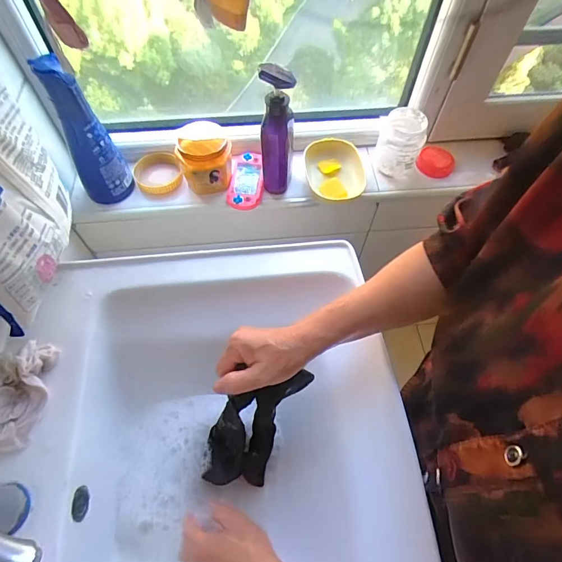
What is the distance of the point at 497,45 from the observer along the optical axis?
65.7cm

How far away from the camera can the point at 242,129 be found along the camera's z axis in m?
0.768

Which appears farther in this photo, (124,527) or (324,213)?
(324,213)

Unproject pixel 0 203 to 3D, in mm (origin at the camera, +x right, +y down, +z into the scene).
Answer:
(-305, -84, 426)

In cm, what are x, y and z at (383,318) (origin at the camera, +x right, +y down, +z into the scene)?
(10.9, 4.0, 41.7)

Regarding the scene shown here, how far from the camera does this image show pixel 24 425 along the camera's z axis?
16.94 inches

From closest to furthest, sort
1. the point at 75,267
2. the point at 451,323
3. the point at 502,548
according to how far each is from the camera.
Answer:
1. the point at 502,548
2. the point at 451,323
3. the point at 75,267

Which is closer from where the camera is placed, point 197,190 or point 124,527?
point 124,527

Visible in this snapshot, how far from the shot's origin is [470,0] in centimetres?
59.5

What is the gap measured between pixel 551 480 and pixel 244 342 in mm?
273

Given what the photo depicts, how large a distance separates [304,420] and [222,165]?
17.47 inches

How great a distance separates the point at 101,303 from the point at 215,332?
15.5 centimetres

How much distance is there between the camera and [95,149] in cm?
65.0

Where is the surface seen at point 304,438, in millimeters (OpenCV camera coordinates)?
(31, 210, 524)

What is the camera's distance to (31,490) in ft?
1.321

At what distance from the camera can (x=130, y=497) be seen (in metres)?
0.499

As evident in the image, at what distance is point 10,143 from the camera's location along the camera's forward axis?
46.6cm

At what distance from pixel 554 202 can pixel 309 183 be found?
53.2 centimetres

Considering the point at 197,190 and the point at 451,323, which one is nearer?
the point at 451,323

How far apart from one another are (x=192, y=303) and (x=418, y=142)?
488 mm

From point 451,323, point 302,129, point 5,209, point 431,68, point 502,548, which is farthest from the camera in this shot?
point 302,129

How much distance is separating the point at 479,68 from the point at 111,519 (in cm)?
89.0

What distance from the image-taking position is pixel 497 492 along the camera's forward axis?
25.7 cm
